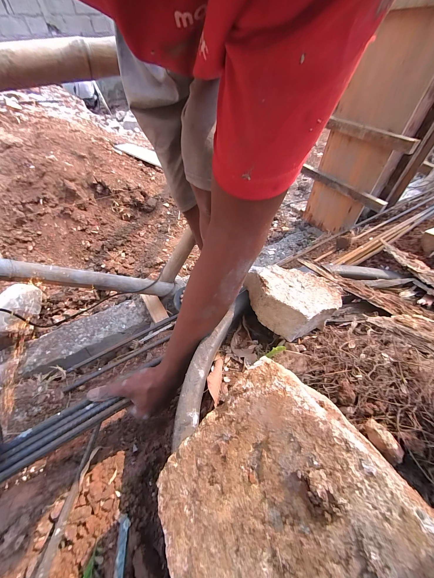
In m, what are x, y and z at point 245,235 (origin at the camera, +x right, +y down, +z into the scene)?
(0.029, -0.055, 0.218)

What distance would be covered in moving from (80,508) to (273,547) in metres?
0.281

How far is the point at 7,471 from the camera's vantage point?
0.991 feet

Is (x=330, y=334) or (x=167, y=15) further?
(x=330, y=334)

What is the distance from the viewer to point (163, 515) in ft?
0.527

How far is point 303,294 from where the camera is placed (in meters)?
0.296

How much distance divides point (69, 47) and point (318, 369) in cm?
79.6

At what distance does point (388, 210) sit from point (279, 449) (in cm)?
132.5

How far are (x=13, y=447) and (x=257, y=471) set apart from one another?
15.42 inches

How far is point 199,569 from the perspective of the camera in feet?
0.442

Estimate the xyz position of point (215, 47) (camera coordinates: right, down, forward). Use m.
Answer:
(-0.001, -0.173, 0.153)

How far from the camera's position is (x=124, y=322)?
2.766ft

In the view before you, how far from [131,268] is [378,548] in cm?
114.4

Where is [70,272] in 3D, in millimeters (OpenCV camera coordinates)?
(-426, -49, 623)

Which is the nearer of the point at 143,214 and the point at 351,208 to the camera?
the point at 351,208

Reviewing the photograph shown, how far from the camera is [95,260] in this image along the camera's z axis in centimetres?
107.6

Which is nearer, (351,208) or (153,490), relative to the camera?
(153,490)

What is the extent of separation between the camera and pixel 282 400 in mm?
151

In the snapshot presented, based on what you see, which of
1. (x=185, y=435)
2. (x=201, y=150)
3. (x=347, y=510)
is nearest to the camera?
(x=347, y=510)

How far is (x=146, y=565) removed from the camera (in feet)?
0.710

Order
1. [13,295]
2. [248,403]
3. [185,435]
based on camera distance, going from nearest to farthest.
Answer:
[248,403]
[185,435]
[13,295]

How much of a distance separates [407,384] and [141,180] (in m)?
1.484

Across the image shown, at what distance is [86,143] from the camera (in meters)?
1.302
